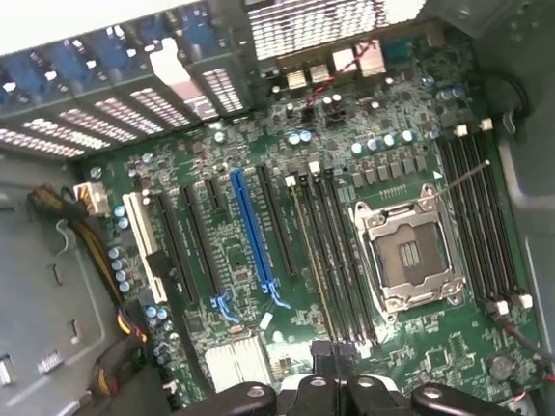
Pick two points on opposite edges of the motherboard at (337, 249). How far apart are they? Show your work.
True size ~ 30.8 cm
Endpoints: (140, 301), (508, 204)
Size in the image = sqrt((508 - 140)**2 + (301 - 204)**2) = 381 px
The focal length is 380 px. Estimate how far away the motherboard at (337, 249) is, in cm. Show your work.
Depth = focal length * true size / size in the image = 380 * 30.8 / 381 = 30.7 cm
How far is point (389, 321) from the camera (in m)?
0.314
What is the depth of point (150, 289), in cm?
30.1
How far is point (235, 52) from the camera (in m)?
0.194
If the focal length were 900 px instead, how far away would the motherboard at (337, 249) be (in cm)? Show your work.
Depth = focal length * true size / size in the image = 900 * 30.8 / 381 = 72.8 cm
